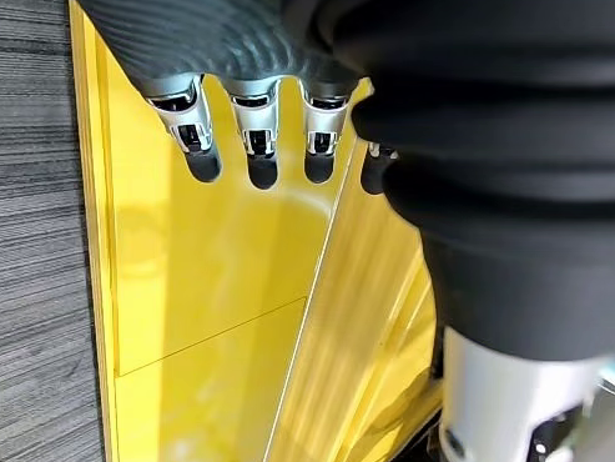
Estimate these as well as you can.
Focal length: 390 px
The picture puts the spot at pixel (594, 357) at a depth of 71 mm.
The z-distance from the camera to the spot at pixel (374, 149) is 151 mm.
The spot at pixel (391, 371) is at a depth of 227 mm.
Relative to the camera, the spot at pixel (281, 217) sits at a depth of 761 mm.
